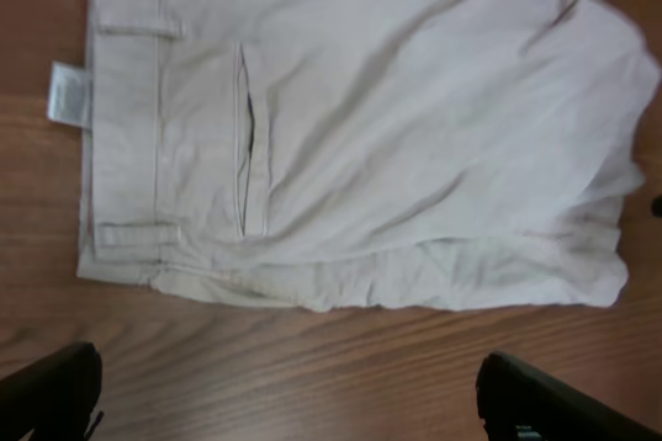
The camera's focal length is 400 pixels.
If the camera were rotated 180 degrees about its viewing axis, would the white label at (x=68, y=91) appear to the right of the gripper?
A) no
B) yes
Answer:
B
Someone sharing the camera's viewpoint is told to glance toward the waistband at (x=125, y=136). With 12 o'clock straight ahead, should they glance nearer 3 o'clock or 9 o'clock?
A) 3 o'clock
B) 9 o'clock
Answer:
B
